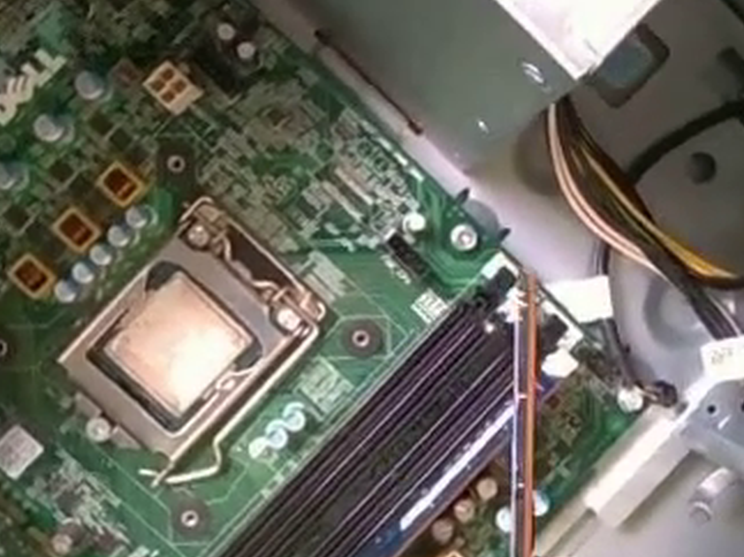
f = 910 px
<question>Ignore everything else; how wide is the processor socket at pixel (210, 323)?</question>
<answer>2.6 inches</answer>
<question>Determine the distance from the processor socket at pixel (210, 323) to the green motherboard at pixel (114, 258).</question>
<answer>1.3 inches</answer>
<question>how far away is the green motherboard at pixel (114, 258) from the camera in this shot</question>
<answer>10.4 inches</answer>
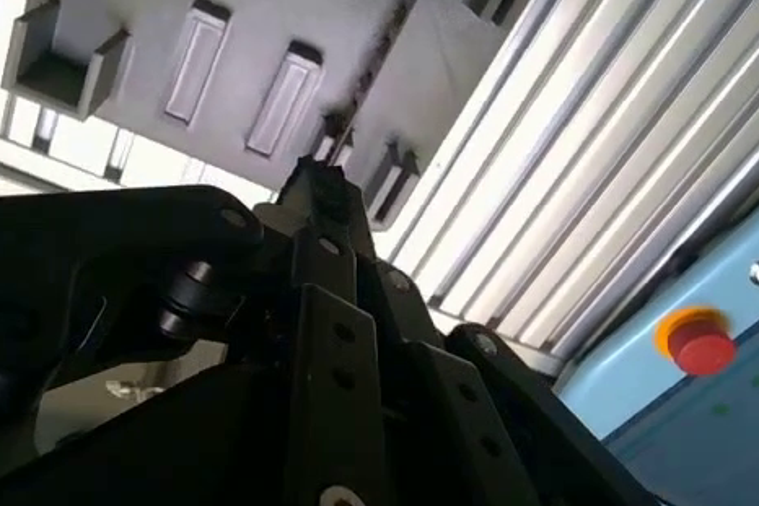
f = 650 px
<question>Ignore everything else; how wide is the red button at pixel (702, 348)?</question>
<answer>1.2 inches</answer>
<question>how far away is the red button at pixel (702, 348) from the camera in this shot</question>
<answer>12.9 inches</answer>
